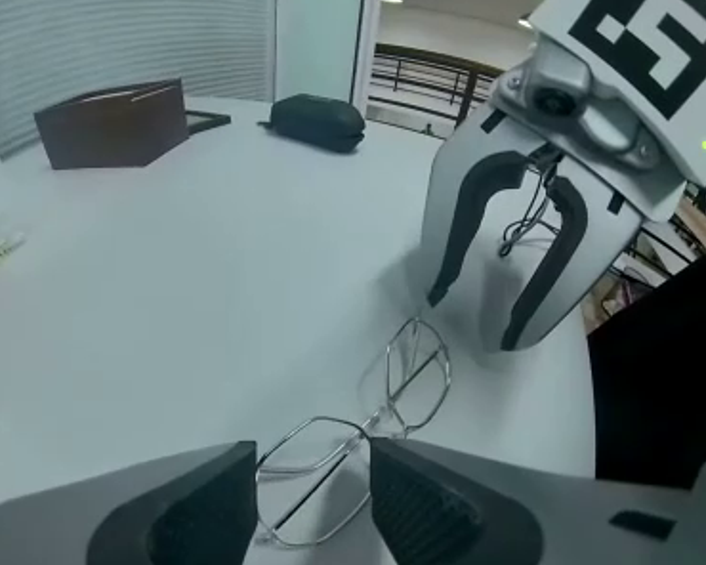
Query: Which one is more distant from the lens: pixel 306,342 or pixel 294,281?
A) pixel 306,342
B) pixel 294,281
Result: B
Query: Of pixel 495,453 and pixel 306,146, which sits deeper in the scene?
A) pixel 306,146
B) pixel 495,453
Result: A
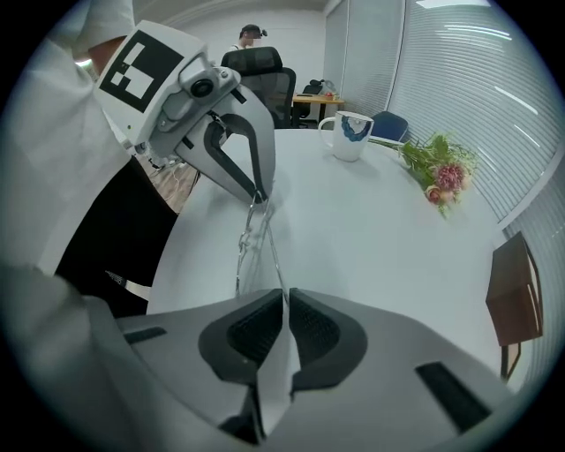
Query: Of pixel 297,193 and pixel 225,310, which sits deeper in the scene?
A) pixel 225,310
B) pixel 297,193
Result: B
